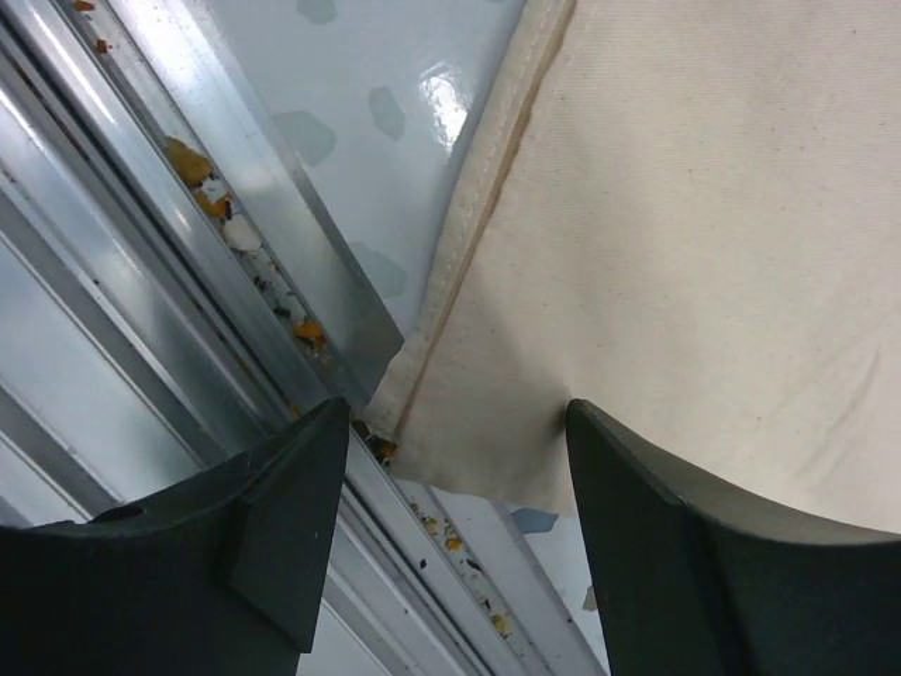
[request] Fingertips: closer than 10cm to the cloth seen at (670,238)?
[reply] yes
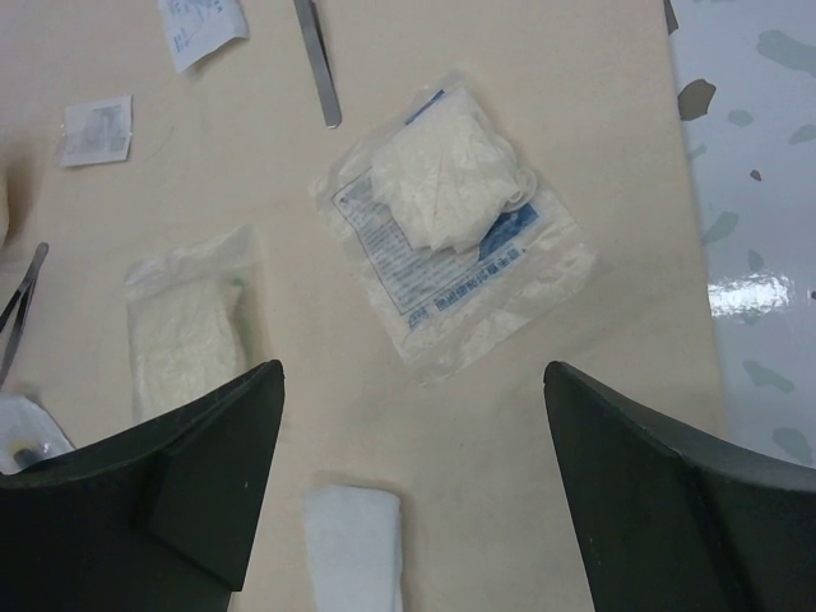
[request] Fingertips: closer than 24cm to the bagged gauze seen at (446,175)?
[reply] yes
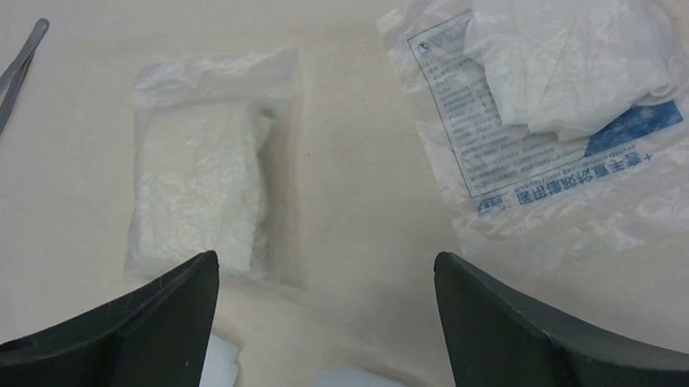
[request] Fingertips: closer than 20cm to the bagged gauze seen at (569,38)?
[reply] yes
